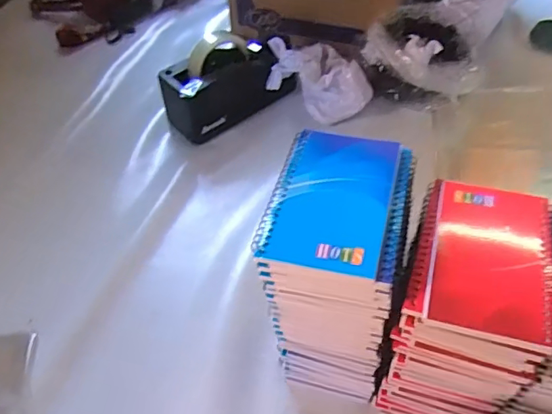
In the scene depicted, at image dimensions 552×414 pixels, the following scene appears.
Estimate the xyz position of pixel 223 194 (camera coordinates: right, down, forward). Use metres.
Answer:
(-0.067, -0.015, 0.641)

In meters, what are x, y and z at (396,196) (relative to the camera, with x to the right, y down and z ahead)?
(0.089, -0.008, 0.371)

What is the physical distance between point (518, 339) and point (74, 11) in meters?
0.924

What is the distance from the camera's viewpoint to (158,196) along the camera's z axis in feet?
2.168

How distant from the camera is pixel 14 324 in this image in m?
0.579

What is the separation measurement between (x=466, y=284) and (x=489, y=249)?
0.038m

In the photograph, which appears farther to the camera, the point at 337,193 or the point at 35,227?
the point at 35,227

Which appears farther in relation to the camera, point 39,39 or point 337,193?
point 39,39

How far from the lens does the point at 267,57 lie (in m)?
0.737

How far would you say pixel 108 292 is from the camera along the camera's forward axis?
1.813ft

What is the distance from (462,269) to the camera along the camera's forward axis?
14.12 inches

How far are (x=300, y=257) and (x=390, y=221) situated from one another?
0.071 metres

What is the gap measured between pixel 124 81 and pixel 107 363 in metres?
0.474

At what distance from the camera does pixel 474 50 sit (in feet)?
2.326

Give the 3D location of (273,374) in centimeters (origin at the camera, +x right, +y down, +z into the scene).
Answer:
(-0.2, 16.6, 49.9)

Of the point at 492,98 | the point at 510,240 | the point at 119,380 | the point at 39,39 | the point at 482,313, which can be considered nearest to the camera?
the point at 482,313

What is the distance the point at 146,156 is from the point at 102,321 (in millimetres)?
259

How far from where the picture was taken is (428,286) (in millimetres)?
350

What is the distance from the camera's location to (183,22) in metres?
0.927

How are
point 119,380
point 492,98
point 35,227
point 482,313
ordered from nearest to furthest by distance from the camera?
point 482,313 → point 119,380 → point 35,227 → point 492,98

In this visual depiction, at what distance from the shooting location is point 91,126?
75.8 centimetres

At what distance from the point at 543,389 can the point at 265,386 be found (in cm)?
24.3

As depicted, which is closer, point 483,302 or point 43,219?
point 483,302
